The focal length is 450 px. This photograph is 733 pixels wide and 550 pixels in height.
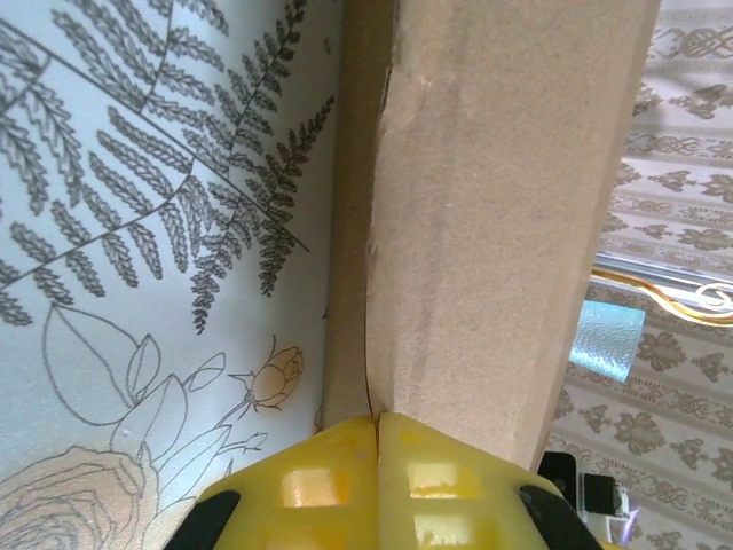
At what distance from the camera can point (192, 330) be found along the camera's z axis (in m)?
0.089

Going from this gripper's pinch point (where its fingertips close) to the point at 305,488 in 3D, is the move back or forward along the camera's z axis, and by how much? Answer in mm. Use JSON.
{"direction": "back", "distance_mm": 21}

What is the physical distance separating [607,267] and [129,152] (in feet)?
2.795

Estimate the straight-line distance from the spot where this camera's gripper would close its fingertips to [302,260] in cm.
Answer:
4.7

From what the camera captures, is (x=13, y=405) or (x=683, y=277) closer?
(x=13, y=405)

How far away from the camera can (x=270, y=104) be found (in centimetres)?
9.1

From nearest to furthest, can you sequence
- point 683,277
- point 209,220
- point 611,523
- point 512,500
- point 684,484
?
point 512,500
point 209,220
point 611,523
point 684,484
point 683,277

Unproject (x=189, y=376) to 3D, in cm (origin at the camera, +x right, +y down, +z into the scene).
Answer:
(-3.7, 2.1, 9.1)

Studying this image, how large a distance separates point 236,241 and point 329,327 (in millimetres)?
46

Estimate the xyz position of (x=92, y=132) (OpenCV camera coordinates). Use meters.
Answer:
(-0.040, -0.021, 0.064)

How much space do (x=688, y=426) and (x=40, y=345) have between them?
85.5cm

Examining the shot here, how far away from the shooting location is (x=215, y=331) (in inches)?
3.71

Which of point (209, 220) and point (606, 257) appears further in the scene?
point (606, 257)

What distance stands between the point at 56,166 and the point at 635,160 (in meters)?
0.611

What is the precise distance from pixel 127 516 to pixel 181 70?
84 millimetres

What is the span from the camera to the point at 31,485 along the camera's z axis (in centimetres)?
6.9

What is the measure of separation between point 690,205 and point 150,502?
0.683 meters

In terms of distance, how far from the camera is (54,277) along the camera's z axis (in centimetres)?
6.4

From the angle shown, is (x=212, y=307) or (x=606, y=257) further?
(x=606, y=257)

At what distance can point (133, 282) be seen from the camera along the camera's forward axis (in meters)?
0.075

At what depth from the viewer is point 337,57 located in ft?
0.341

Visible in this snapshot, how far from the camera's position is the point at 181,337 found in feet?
0.285

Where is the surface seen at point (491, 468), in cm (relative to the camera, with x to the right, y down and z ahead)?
(1.9, 3.0, 6.8)

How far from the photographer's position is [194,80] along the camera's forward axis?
0.246ft

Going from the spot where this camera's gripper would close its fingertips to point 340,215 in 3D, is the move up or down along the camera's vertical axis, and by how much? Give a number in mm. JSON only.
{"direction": "up", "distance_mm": 50}

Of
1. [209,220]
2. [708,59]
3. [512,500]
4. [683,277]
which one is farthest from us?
[683,277]

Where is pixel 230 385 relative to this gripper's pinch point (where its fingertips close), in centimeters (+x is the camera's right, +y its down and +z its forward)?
(-3.4, -0.9, 0.9)
